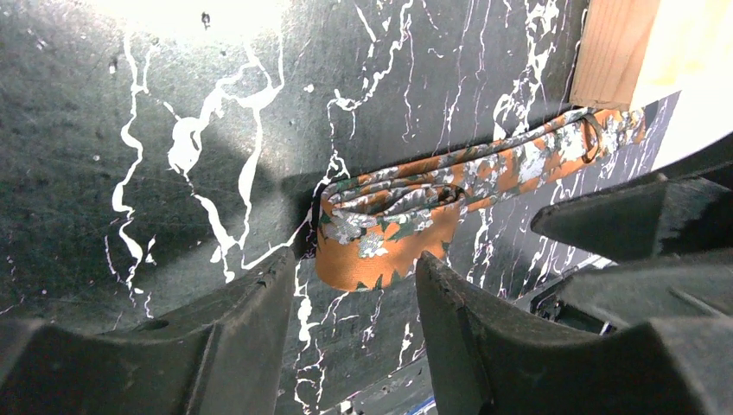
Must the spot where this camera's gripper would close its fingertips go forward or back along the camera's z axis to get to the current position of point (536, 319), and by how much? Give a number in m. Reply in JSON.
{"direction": "back", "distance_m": 0.069}

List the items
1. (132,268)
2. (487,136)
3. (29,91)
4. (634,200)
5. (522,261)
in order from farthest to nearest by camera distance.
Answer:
1. (522,261)
2. (487,136)
3. (634,200)
4. (132,268)
5. (29,91)

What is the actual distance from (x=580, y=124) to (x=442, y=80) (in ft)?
0.652

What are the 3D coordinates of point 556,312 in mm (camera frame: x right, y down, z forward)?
(266, 137, 502)

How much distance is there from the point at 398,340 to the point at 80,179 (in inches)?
9.01

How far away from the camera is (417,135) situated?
219 millimetres

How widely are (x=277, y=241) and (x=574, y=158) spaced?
0.301 metres

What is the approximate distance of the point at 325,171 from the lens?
184 millimetres

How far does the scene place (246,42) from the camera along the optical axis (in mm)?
140

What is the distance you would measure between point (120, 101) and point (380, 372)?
0.244 m

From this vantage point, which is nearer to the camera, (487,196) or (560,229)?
(560,229)

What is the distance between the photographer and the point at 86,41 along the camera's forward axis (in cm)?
11.0

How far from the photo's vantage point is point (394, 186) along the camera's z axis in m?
0.199

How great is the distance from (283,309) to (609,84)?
32.4 cm

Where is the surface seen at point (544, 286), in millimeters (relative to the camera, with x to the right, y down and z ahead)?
(236, 96, 474)

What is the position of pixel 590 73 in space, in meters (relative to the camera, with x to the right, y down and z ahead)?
(0.196, -0.117, 0.314)

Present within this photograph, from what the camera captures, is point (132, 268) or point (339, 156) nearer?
point (132, 268)

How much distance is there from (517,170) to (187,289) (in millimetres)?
236

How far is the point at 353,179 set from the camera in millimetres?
195

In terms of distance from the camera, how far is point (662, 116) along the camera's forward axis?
0.566m

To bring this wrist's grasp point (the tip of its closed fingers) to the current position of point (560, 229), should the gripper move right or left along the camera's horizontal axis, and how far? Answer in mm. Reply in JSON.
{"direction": "right", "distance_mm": 100}

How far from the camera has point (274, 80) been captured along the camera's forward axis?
152mm

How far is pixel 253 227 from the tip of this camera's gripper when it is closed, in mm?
51

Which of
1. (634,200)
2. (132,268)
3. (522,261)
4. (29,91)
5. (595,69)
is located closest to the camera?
(29,91)

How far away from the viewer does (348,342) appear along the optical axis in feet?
0.798

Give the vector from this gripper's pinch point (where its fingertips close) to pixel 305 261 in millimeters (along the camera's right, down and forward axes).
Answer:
(-26, 9, 46)

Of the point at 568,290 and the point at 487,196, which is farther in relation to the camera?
the point at 487,196
